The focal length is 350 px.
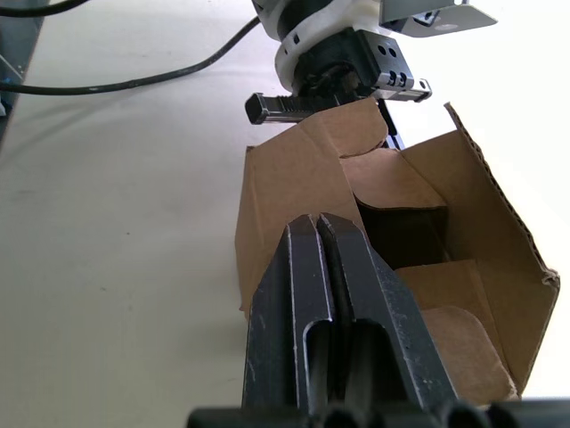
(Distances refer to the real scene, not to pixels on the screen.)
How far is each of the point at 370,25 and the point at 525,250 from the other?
0.413 ft

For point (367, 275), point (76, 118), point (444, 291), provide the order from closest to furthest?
point (367, 275) → point (444, 291) → point (76, 118)

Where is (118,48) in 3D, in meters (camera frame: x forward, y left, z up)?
(0.261, 0.124, 0.125)

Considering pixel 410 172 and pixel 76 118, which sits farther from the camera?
pixel 76 118

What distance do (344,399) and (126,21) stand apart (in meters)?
0.320

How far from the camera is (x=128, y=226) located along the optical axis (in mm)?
178

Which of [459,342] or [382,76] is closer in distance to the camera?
[459,342]

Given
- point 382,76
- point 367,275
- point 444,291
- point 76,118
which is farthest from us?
point 76,118

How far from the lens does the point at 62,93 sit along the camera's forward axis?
0.743 feet

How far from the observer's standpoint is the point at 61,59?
0.248 meters

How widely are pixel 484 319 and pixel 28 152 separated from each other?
23.6 cm

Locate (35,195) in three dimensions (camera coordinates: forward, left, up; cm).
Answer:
(18.4, 13.1, 1.0)

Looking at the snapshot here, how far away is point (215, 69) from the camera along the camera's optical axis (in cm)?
25.9

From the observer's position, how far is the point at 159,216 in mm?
183

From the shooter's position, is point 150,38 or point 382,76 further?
point 150,38

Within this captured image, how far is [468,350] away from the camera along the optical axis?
8.6 cm

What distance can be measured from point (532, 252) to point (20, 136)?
254mm

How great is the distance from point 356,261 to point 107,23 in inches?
12.07

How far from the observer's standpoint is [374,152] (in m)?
0.130

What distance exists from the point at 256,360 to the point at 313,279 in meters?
0.018

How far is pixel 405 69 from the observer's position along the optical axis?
167 mm

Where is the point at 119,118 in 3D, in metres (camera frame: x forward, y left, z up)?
(0.221, 0.104, 0.061)

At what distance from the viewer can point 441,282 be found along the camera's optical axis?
0.332ft
